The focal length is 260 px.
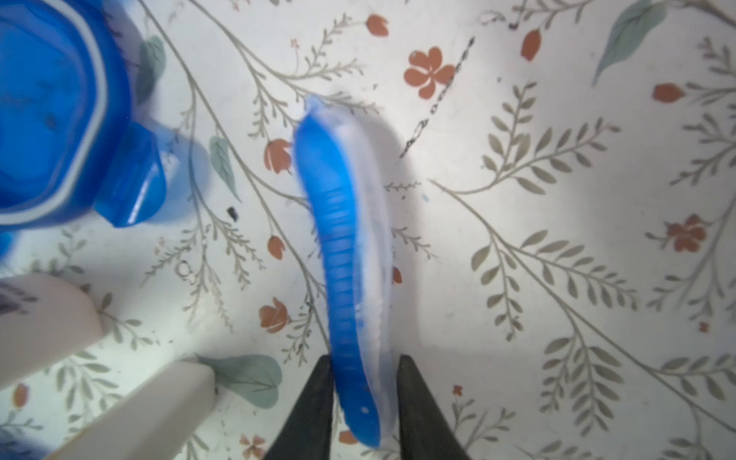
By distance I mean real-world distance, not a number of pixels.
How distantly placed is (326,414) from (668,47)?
16.3cm

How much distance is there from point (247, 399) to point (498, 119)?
136 mm

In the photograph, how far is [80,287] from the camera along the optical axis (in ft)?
0.321

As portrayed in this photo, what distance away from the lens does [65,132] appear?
8.8 cm

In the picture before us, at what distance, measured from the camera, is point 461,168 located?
0.094 m

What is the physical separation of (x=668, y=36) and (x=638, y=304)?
0.090 m

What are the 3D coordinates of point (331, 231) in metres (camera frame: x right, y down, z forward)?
(-0.011, 0.000, 0.079)

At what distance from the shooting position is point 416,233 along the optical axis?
0.096 metres

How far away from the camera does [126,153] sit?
8.9cm

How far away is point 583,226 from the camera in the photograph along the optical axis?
0.095 m

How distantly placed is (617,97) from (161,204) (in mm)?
164

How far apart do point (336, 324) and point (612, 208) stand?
0.106 m

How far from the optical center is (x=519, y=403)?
0.100 meters

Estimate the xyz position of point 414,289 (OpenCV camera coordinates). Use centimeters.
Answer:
(1.8, 2.1, 9.7)

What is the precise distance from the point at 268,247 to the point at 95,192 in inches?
2.47

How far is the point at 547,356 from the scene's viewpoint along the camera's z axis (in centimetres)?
9.9

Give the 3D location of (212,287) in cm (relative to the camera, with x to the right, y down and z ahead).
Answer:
(-5.9, 2.0, 9.7)

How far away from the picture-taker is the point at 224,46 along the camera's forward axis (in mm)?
91
